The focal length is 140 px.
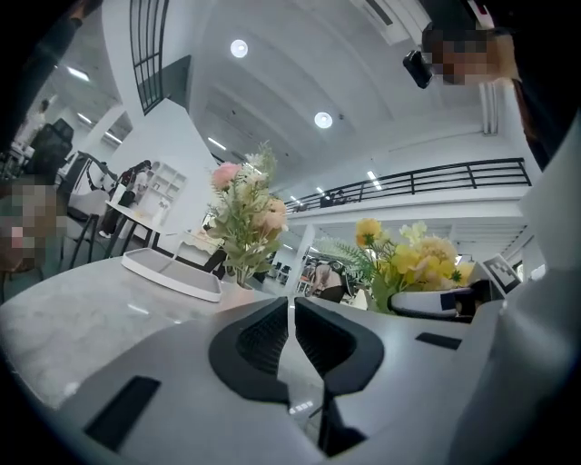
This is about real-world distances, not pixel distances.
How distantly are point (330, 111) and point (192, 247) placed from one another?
17.105ft

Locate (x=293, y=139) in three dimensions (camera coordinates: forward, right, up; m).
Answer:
(4.412, 0.086, 3.351)

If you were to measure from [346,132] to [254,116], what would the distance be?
3188 mm

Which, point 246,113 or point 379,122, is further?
point 246,113

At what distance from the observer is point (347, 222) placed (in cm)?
312.2

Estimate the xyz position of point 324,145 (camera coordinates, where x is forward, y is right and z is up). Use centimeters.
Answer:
(420.6, 114.6, 297.3)

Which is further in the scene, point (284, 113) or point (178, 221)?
point (284, 113)

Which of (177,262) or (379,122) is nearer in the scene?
(177,262)

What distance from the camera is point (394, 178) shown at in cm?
266.4

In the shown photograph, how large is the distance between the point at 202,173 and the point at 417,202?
4605 millimetres

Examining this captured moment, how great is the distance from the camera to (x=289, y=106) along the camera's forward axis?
3.41 meters

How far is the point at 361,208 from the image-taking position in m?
2.81

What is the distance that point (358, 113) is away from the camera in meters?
2.93

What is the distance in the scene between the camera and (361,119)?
9.903 feet

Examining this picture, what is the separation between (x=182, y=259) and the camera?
2.58m

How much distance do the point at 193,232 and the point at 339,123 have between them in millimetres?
5026

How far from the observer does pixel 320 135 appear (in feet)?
13.04

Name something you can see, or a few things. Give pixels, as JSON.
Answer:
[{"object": "pink flowers", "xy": [243, 218]}]
